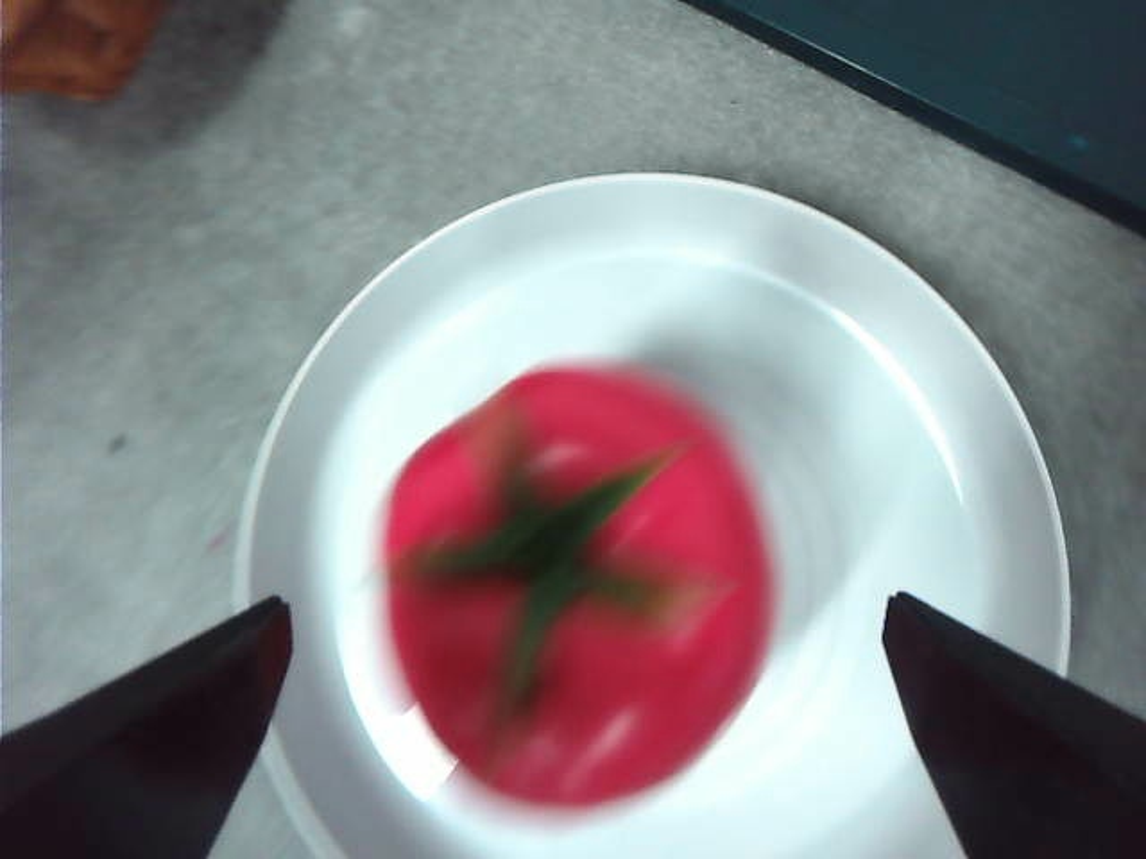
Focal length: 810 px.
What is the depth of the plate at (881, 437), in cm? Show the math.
Actual size ≈ 18.6 cm
Edges: (244, 516), (1057, 516)
Size in pixels = 1057 - 244 = 813 px
Distance from the camera = focal length * actual size / size in pixels = 810 * 18.6 / 813 = 18.5 cm
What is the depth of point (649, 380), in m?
0.197
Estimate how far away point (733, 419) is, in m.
0.193
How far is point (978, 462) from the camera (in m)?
0.176
